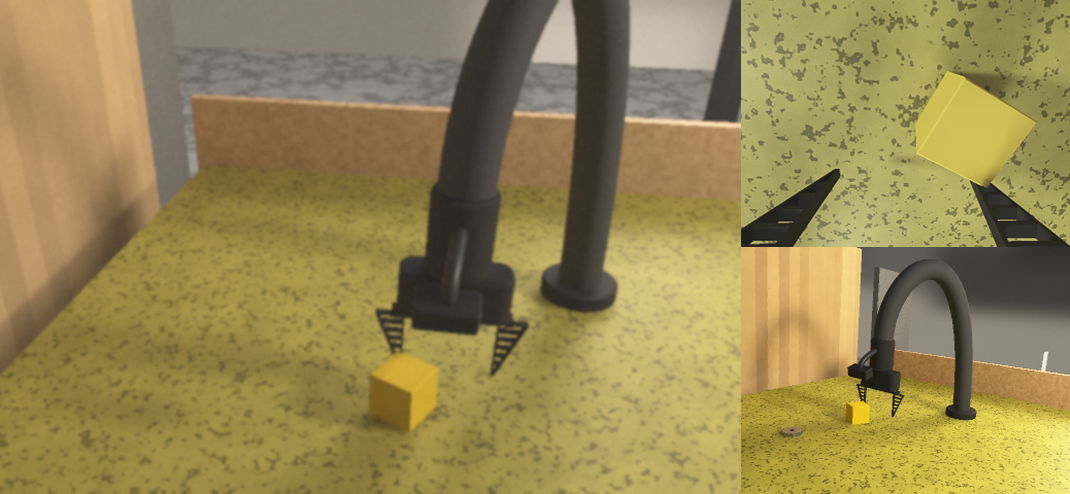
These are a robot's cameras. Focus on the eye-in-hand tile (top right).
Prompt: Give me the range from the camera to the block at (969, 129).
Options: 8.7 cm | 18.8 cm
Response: 8.7 cm

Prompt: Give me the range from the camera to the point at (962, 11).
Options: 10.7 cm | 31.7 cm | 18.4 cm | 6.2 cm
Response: 10.7 cm

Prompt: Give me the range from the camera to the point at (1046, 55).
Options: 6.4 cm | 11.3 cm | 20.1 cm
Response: 11.3 cm

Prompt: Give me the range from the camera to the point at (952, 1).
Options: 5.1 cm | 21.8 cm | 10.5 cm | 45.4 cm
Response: 10.5 cm

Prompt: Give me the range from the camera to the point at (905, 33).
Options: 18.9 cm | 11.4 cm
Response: 11.4 cm

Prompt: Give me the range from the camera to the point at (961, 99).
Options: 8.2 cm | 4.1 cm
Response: 8.2 cm

